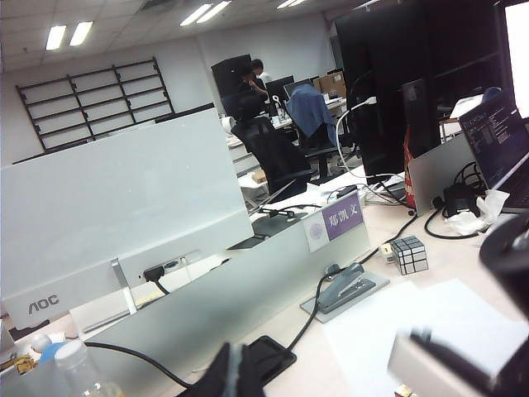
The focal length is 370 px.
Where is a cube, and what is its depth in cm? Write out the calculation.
Position in the image: (408, 250)
Opposite edges: (405, 237), (414, 272)
Apparent span = √((414 - 405)² + (272 - 237)²) = 36 px
Real span ≈ 7.9 cm
Depth = focal length × real span / apparent span = 370 × 7.9 / 36 = 81.2 cm
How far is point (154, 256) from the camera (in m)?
0.827
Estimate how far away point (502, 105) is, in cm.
109.5
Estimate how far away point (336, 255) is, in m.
0.903
